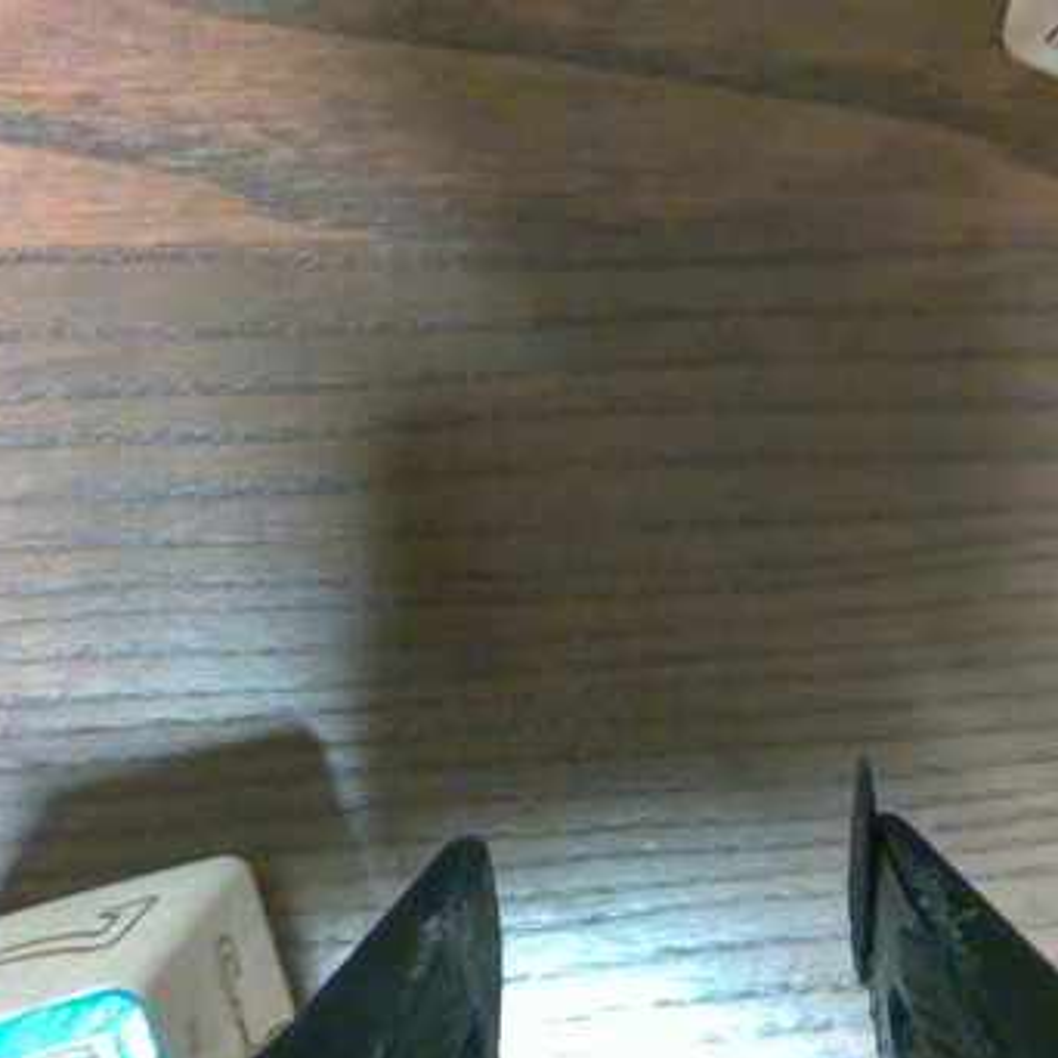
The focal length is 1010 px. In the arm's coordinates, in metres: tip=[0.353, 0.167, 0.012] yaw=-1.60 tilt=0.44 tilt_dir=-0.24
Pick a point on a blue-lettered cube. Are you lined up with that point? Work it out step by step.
Blue-lettered cube: pixel (20, 1022)
Spot straight below the gripper: (637, 856)
Offset right in the picture ≈ -0.054 m
Offset up in the picture ≈ -0.005 m
Picture right, in the arm's axes = (cos(yaw), sin(yaw)) = (cos(-1.60), sin(-1.60)) = (-0.029, -1.000)
Picture up, in the arm's axes = (-sin(yaw), cos(yaw)) = (1.000, -0.029)
Move = offset right · picture right + offset up · picture up = -0.054 · (-0.029, -1.000) + (-0.005) · (1.000, -0.029) = (-0.003, 0.054) m
New position = tip + move = (0.353, 0.167) + (-0.003, 0.054) = (0.350, 0.221) m
Length of the move = √((-0.003)² + 0.054²) = 0.054 m
Lined up (within 0.02 m)? 0.054 ≥ 0.02, so no
